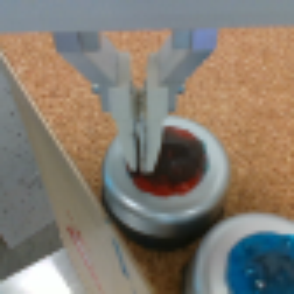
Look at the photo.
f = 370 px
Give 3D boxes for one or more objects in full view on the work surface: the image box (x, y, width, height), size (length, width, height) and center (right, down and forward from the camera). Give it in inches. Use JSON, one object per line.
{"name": "silver round container", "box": [102, 116, 129, 132], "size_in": [2.6, 2.2, 1.5], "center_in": [0.5, 0.9, 7.8]}

